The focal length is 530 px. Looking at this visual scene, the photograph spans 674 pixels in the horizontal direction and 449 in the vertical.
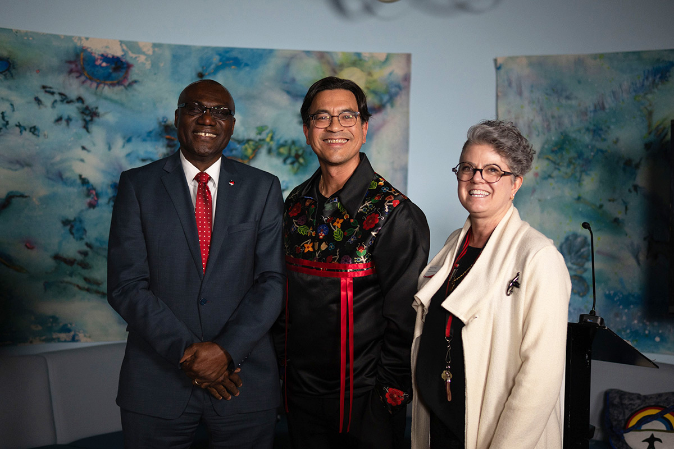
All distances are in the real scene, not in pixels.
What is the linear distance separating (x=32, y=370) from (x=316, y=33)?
2654 millimetres

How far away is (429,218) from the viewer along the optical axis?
3.51 m

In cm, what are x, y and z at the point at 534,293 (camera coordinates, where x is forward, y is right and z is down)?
(151, 57, 20)

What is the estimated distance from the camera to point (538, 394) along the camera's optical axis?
4.93 feet

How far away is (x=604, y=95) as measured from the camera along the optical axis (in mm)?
3260

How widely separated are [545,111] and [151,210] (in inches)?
100

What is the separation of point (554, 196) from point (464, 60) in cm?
106

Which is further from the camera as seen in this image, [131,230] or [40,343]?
[40,343]

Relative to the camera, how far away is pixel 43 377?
9.82ft

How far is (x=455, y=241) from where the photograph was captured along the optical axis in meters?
1.93

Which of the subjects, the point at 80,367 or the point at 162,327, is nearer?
the point at 162,327

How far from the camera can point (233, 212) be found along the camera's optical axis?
1.96 meters

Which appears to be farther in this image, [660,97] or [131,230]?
[660,97]

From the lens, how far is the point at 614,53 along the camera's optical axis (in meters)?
3.26

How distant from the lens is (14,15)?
3.16 meters

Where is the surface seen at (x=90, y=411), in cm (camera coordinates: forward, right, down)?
(311, -145, 110)

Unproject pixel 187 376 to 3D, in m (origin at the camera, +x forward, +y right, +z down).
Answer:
(1.84, -0.52, 0.53)

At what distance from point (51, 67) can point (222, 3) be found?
111 centimetres

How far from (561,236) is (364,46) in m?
1.77

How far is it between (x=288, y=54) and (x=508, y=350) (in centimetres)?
250

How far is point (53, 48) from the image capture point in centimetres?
320
